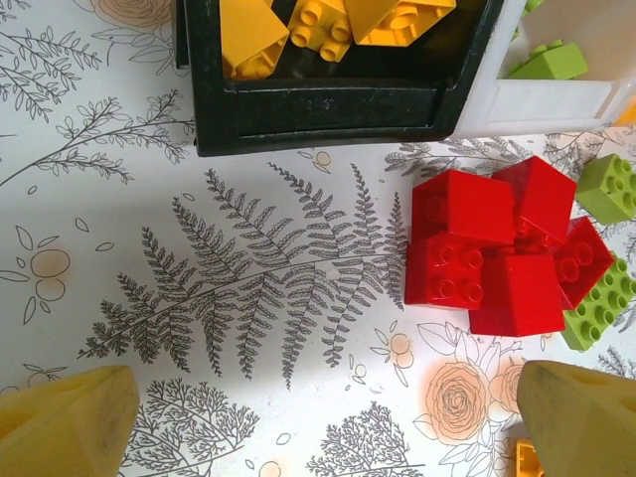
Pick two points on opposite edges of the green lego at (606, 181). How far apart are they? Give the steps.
True span ≈ 4.4 cm
Edge pixels: (606, 156), (606, 224)
Apparent span = 224 - 156 = 68 px
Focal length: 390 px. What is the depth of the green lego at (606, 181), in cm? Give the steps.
Depth = focal length · true span / apparent span = 390 · 4.4 / 68 = 25.2 cm
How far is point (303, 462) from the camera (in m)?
0.17
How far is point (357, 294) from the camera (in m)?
0.19
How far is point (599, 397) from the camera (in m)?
0.07
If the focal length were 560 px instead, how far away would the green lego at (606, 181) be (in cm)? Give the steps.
Depth = focal length · true span / apparent span = 560 · 4.4 / 68 = 36.2 cm
